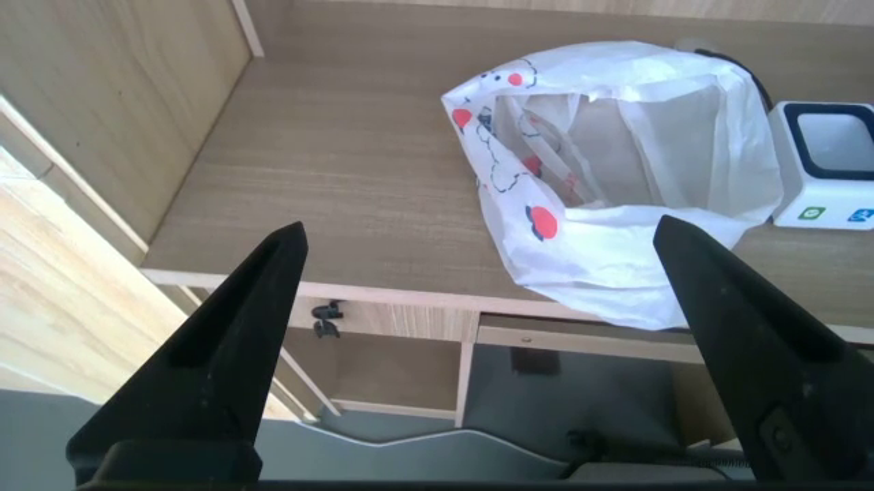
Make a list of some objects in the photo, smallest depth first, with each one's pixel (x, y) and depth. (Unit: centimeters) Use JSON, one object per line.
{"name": "black clamp", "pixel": [322, 326], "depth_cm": 45.0}
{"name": "white plastic bag", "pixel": [576, 154], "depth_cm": 47.6}

